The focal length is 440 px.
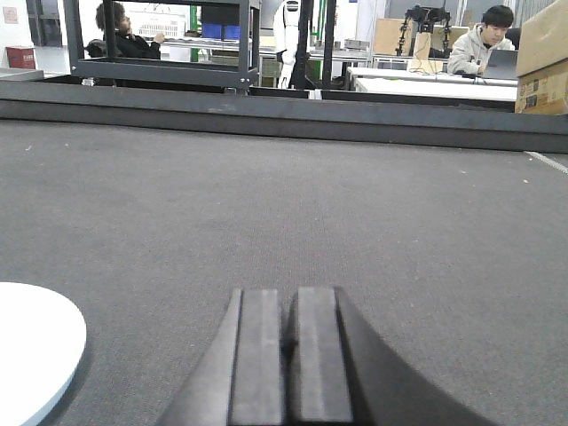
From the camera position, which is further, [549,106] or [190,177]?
[549,106]

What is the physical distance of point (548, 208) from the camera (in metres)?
0.658

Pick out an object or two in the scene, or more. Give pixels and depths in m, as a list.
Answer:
- plate (31, 351): 0.310 m

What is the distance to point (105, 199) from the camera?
0.615m

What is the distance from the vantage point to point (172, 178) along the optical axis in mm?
710

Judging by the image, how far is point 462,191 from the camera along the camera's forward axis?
28.67 inches

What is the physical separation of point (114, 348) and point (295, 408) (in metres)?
0.302

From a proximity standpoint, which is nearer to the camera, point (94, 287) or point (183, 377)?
point (183, 377)

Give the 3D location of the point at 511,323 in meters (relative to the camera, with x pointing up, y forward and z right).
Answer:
(-0.112, 0.392, 0.201)

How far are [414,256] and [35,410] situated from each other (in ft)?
1.275

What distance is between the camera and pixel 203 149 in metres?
0.881

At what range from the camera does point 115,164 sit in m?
0.754

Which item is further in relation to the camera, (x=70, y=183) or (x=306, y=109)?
(x=306, y=109)

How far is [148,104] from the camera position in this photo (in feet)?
3.132

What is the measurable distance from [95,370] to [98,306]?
3.21 inches

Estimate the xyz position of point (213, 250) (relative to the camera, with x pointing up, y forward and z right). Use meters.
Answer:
(-0.060, 0.494, -0.079)

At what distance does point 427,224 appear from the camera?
59.4cm

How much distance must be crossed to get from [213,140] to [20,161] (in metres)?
0.358
